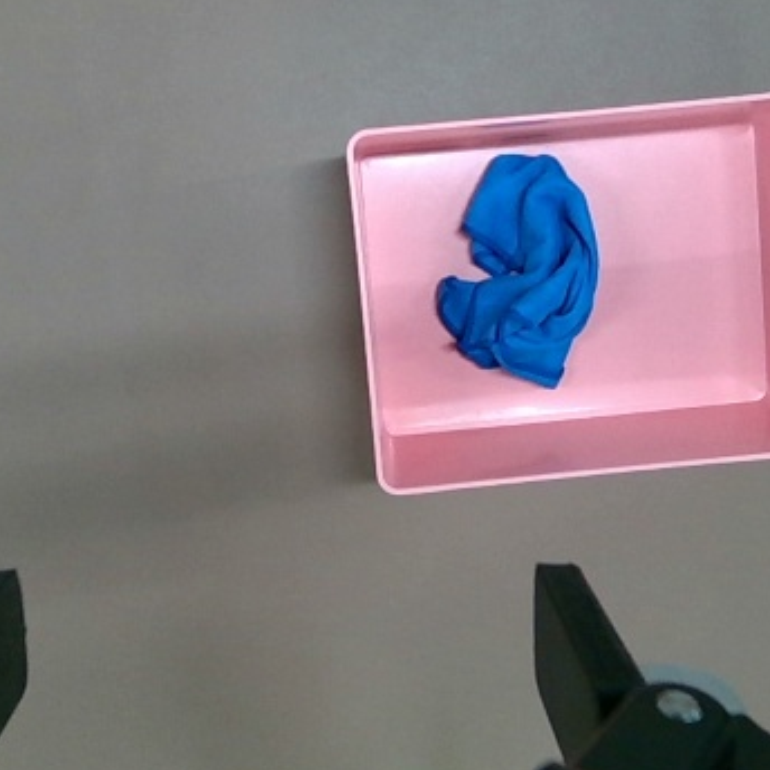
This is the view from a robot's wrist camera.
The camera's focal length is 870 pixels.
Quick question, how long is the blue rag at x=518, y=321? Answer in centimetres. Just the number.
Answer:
15.7
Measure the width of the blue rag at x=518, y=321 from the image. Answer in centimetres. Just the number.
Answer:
9.3
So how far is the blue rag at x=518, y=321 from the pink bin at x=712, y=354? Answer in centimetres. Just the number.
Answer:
16.8
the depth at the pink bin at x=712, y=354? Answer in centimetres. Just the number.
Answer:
66.4
